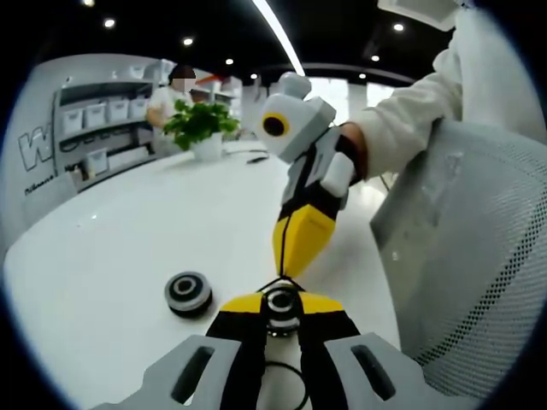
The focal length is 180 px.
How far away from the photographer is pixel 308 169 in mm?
170

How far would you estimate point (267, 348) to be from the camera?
0.326ft

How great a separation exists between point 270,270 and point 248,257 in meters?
0.032

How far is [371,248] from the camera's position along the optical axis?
7.87 inches

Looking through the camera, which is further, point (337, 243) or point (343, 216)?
point (343, 216)

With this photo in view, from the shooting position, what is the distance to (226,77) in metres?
3.418

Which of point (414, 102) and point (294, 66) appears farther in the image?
point (294, 66)

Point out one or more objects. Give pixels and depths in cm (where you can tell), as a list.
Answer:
- wheel [282, 303]: 11.8 cm
- mesh chair [479, 256]
- potted plant [199, 124]: 65.7 cm

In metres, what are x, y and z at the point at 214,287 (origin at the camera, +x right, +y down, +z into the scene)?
(-0.059, 0.072, 0.151)

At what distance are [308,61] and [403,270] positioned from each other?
4.940 meters

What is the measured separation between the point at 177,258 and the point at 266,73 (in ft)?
18.605

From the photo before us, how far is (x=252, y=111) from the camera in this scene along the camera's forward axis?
4.380m

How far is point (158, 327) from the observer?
10.1cm

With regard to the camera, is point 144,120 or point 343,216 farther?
point 144,120

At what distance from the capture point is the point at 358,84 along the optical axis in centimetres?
393.5

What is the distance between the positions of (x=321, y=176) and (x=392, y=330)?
5.56 inches

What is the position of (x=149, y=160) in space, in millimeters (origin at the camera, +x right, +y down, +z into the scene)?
(-1749, -678, 1960)

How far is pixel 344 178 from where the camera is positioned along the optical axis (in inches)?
5.47
